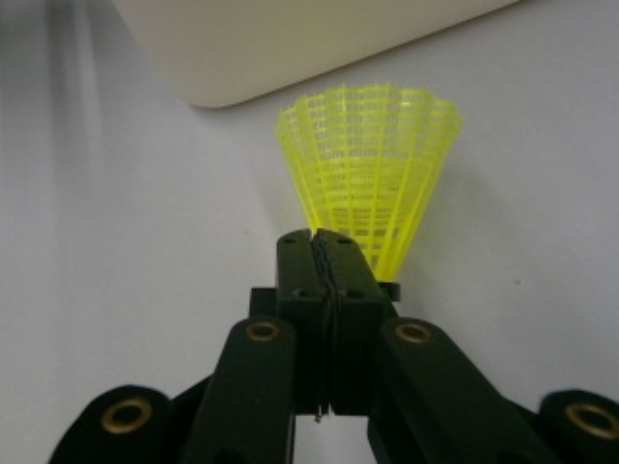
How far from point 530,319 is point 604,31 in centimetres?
14.5

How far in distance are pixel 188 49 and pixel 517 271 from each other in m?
0.153

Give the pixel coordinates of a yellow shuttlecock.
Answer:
(372, 165)

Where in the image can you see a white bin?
[277,45]

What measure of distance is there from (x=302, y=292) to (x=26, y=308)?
0.157m

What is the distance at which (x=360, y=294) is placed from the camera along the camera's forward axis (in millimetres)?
77

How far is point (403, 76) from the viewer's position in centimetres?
20.5

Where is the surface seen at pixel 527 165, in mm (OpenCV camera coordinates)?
(87, -27, 178)

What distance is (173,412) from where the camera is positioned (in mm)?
54

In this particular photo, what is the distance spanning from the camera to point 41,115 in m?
0.225

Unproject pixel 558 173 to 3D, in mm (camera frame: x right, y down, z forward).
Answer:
(97, -23, 175)

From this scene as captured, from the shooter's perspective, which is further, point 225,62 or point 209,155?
point 209,155

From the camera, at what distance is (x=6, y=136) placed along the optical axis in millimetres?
221

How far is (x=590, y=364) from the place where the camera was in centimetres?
14.3

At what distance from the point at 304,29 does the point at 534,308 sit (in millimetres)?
138

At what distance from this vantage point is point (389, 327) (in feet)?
0.236

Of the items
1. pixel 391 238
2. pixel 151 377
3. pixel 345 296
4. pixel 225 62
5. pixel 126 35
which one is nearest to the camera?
pixel 345 296

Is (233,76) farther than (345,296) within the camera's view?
Yes

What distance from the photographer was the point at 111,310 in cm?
16.8
